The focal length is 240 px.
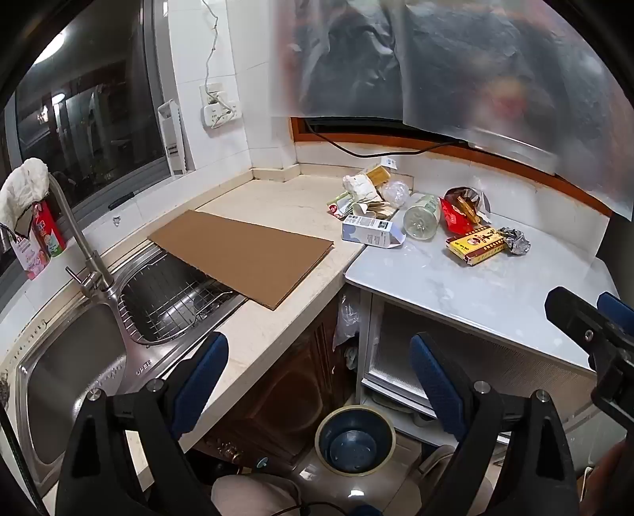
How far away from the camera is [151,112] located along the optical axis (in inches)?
21.38

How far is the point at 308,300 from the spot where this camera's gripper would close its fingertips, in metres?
0.209

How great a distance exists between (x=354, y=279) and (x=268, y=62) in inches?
26.74

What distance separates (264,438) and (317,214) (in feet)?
1.644

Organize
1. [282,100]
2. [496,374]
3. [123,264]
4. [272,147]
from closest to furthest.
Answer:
[496,374]
[123,264]
[282,100]
[272,147]

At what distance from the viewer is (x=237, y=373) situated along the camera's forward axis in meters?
0.259

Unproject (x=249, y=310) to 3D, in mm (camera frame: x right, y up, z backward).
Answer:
(-94, -59, -334)

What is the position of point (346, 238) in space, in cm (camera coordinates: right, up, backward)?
(5.6, 5.5, -44.4)

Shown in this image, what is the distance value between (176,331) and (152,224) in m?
0.339

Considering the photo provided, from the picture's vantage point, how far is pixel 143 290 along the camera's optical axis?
1.608 feet

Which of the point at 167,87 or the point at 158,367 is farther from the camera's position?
the point at 167,87

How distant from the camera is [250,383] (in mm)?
277

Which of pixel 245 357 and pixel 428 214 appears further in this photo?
pixel 428 214

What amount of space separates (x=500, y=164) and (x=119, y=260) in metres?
1.013

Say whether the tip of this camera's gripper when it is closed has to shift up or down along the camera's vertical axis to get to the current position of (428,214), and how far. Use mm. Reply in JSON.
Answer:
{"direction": "up", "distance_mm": 131}

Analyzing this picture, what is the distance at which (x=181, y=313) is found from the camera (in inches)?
20.08

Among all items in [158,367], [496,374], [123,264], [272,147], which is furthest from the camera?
[272,147]

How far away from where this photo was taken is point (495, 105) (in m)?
0.318

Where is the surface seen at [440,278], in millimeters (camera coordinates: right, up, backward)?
(193, -15, -345)

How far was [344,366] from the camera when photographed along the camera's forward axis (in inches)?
24.89

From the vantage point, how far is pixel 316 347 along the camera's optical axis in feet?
1.517

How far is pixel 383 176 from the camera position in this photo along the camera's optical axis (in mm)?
530

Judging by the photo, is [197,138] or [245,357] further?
[197,138]

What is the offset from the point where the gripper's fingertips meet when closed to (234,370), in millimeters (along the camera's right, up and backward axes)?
(-97, -86, -133)

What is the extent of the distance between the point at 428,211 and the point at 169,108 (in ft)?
2.474

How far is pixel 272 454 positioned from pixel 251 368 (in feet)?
1.246

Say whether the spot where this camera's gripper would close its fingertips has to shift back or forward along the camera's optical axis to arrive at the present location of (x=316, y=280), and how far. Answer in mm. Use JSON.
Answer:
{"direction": "forward", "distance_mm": 240}
